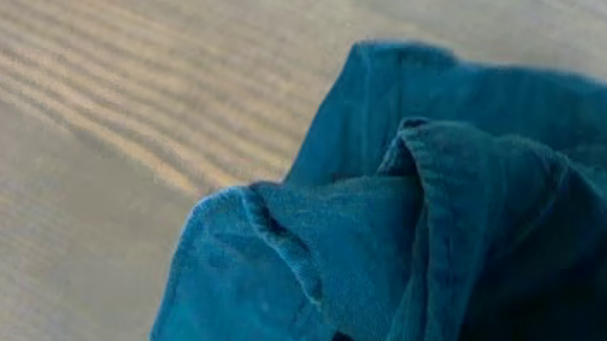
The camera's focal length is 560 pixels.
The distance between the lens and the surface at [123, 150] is 301 mm.
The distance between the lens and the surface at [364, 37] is 317 mm.
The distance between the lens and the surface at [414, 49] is 296 mm.
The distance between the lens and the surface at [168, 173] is 292 mm.
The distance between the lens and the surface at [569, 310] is 223 mm.
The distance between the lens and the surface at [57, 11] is 348 mm.
